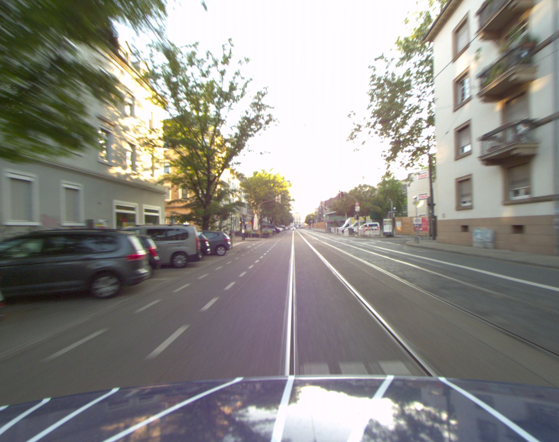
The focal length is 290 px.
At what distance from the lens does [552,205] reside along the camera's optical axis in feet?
37.3

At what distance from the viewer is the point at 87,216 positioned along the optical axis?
15.7m

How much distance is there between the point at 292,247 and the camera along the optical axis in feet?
74.8

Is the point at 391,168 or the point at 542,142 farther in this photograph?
the point at 391,168

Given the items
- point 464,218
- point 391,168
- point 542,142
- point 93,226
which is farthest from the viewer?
point 391,168

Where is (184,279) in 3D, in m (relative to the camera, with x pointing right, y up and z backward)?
(-3.35, -2.11, -10.52)

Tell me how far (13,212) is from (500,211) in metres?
21.7

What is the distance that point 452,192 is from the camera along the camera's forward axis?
18863 mm

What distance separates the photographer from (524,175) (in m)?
13.1

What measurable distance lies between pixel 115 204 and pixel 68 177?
361 centimetres

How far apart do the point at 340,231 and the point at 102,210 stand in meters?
44.2

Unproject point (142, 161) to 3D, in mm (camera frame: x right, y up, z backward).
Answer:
(-9640, 4161, -21362)

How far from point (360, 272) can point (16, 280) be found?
9.15 metres

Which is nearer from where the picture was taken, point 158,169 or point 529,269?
point 529,269

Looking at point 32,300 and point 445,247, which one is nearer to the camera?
point 32,300

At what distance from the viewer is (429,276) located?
915cm

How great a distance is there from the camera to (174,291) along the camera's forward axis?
8.49m

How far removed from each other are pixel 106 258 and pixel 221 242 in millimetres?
10851

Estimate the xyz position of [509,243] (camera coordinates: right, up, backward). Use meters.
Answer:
(11.27, -1.09, -13.80)

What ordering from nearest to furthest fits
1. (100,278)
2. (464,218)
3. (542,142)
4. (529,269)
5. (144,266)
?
(100,278) → (144,266) → (529,269) → (542,142) → (464,218)

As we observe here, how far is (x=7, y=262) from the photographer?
6.59 meters

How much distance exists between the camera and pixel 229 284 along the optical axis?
9087 mm

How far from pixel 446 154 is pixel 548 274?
1287cm
